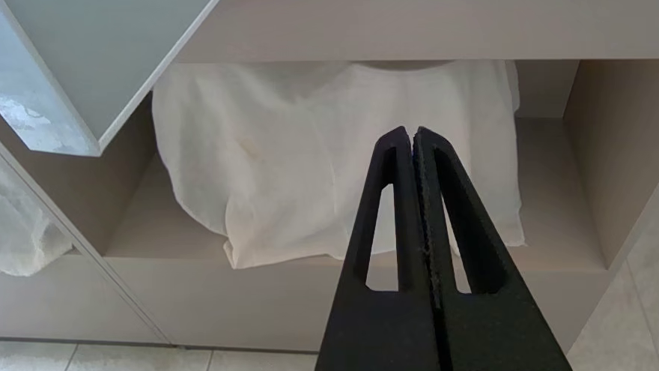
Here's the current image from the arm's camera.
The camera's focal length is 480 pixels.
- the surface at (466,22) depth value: 41.8cm
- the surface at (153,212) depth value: 90.8cm
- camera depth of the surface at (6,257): 88.6cm
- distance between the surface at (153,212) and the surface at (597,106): 77.9cm
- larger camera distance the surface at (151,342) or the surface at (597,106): the surface at (151,342)
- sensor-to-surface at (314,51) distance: 47.7cm
